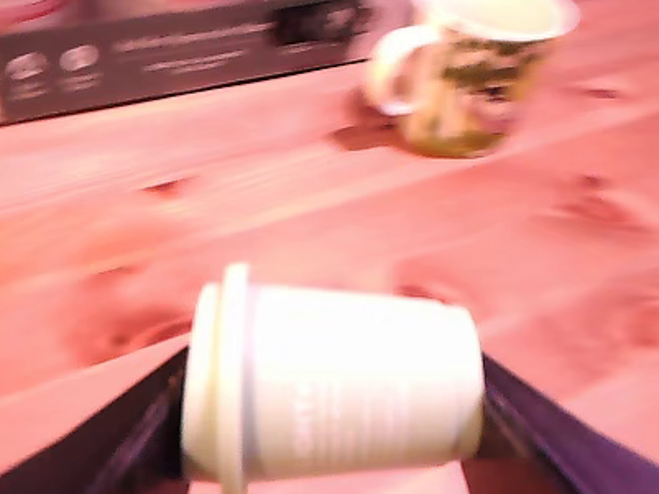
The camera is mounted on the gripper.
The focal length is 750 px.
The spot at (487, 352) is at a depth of 34.1 centimeters.
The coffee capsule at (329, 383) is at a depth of 10.7 centimeters.
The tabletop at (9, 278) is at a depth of 32.3 centimeters.
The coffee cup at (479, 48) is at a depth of 37.1 centimeters.
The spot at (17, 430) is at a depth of 27.4 centimeters.
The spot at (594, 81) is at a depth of 54.5 centimeters.
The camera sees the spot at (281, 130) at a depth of 43.8 centimeters.
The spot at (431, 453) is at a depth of 11.3 centimeters.
